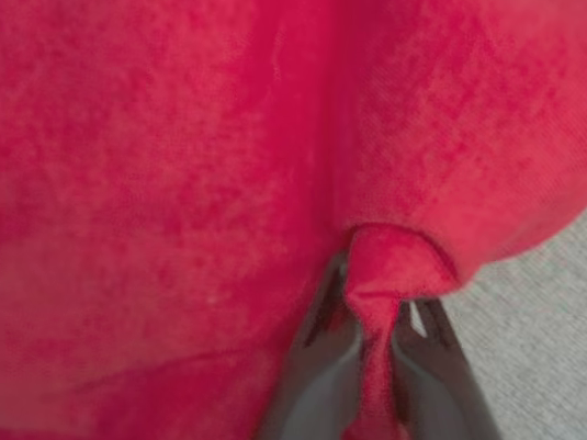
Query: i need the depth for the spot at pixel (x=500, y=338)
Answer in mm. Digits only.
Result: 159
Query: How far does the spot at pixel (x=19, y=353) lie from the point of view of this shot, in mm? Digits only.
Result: 111
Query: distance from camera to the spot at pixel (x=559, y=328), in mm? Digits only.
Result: 162
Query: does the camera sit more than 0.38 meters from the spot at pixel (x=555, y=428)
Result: no
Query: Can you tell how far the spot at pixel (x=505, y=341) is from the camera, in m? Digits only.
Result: 0.159
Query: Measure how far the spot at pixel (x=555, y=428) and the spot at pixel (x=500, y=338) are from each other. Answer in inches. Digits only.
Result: 1.4
